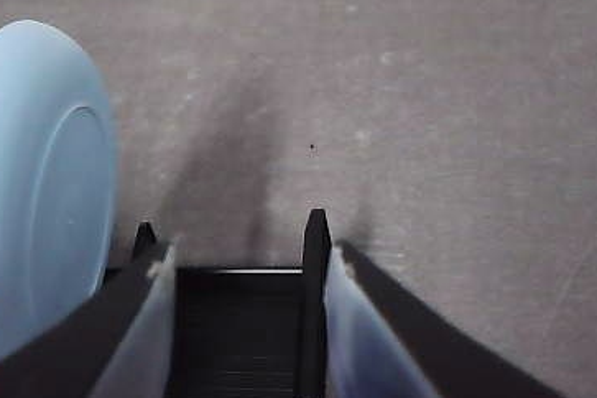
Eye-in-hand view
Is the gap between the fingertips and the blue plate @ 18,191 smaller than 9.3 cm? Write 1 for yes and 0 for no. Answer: 0
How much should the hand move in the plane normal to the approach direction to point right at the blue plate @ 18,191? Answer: left: 10.3 cm / down: 7.6 cm
